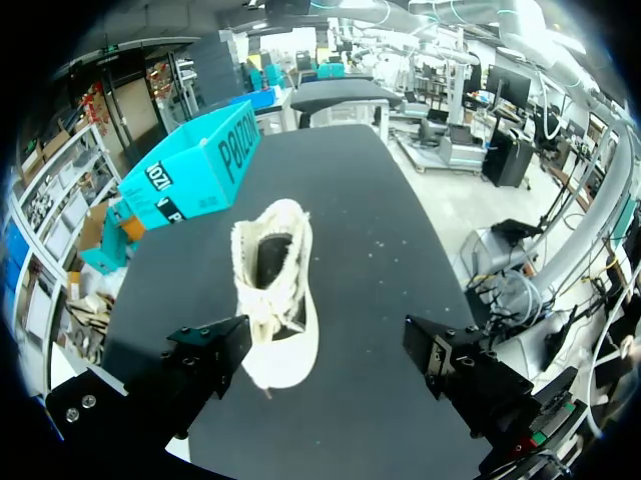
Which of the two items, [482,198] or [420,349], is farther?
[482,198]

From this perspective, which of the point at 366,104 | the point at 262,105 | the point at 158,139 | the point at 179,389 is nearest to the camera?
the point at 179,389

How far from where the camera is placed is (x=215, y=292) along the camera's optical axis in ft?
0.96

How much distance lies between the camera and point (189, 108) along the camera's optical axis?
7.831ft

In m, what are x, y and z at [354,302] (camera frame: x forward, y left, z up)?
(0.266, -0.035, -0.073)

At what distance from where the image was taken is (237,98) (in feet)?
3.73

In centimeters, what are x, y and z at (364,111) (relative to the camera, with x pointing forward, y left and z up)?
(208.2, -43.6, 156.4)

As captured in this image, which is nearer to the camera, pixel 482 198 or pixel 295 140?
pixel 295 140

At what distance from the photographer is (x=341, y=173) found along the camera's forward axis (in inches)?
17.89

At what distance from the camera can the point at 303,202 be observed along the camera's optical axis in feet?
1.31

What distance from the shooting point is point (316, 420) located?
175 millimetres

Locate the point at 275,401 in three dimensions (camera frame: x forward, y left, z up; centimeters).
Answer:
(19.1, 5.8, -18.0)

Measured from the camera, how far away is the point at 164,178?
323 mm

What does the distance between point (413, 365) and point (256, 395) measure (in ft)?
0.62

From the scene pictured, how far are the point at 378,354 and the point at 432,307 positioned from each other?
0.312ft

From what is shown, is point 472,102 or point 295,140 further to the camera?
point 472,102

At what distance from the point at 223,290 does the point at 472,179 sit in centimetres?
215.4

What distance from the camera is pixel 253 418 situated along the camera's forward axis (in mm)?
176

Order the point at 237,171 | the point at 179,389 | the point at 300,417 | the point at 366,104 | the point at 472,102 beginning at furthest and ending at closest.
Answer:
1. the point at 472,102
2. the point at 366,104
3. the point at 237,171
4. the point at 300,417
5. the point at 179,389

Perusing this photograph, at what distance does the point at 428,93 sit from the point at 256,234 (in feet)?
13.74

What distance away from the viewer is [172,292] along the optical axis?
0.29 meters

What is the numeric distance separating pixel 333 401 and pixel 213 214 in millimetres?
413

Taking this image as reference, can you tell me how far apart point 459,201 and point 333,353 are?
167.0 cm
